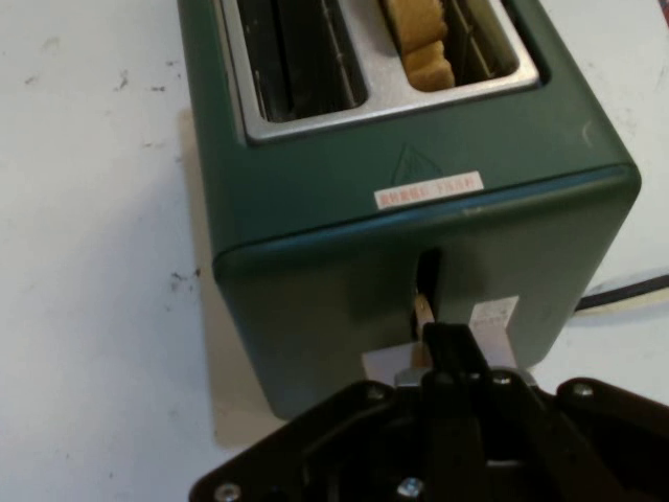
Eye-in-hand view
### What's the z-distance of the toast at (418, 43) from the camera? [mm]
203 millimeters

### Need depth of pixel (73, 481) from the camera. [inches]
12.3 inches

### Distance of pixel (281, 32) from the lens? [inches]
12.1 inches

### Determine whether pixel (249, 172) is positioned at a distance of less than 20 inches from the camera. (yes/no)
yes

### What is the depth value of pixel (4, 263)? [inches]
15.0 inches

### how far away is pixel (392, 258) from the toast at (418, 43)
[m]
0.072 meters

